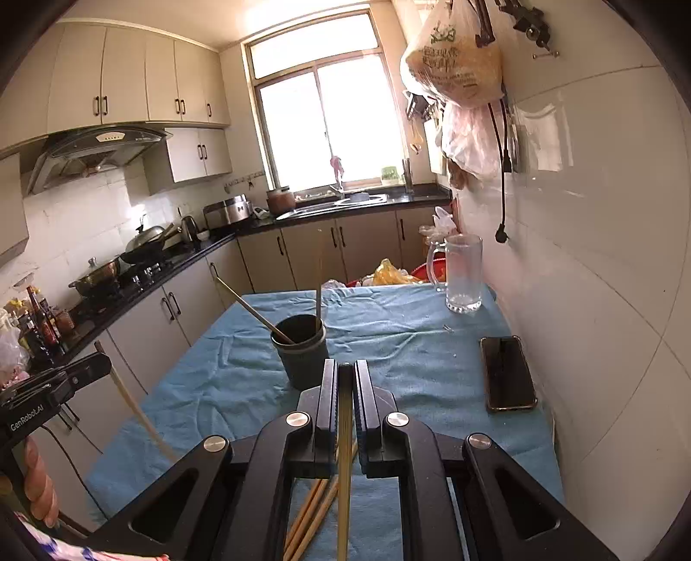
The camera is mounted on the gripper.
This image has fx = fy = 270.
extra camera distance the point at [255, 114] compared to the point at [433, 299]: 1.20 m
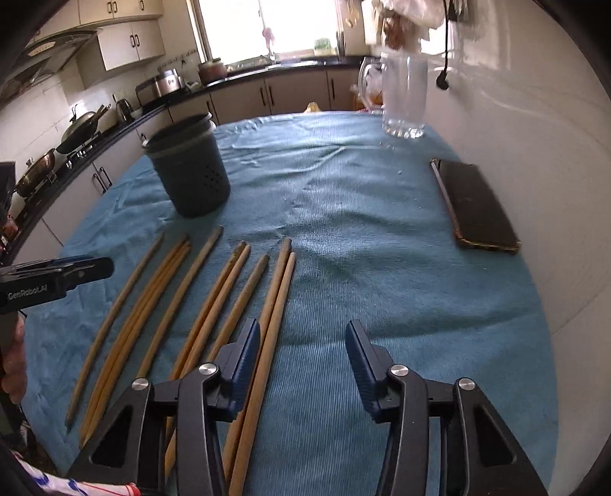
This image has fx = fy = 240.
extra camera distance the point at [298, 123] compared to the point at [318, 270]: 0.23 m
